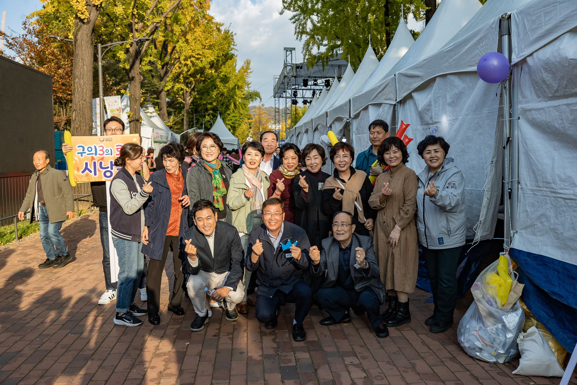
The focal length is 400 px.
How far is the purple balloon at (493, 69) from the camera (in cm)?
344.5
